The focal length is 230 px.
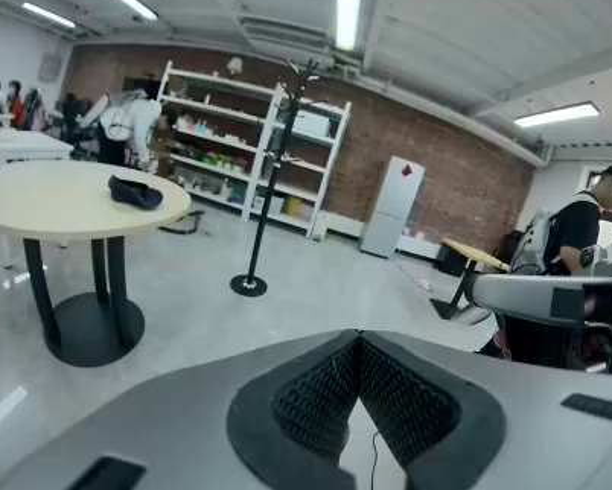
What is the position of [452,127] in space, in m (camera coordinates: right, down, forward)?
(2.425, -1.997, 3.064)

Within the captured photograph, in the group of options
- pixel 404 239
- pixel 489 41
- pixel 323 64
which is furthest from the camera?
pixel 404 239

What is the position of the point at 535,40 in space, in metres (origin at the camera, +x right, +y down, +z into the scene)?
(1.896, -1.780, 0.897)

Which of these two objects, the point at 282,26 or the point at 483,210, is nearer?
the point at 282,26

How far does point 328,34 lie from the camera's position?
214.8 cm

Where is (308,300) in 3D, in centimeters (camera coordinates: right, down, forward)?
(1.2, 45.2, 188.5)

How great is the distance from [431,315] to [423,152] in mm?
2696

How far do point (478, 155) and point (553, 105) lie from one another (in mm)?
1627

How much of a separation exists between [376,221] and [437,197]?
1.370 meters

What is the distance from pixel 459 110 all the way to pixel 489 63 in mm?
1599

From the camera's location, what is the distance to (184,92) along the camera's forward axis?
136.08 inches

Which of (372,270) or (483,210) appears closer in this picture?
(372,270)

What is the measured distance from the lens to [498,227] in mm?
3478

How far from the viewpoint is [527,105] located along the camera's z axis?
6.136ft

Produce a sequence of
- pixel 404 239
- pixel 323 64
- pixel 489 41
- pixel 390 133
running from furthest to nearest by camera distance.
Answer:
pixel 404 239 → pixel 390 133 → pixel 323 64 → pixel 489 41

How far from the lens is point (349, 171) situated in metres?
3.590

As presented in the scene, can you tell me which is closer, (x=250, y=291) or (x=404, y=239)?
(x=250, y=291)

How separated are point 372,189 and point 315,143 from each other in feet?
3.919

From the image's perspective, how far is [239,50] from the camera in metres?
3.123

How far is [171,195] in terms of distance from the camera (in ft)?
3.339

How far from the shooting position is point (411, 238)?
3.778 metres

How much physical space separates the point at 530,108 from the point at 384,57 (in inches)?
89.08

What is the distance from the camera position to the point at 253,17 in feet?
6.975
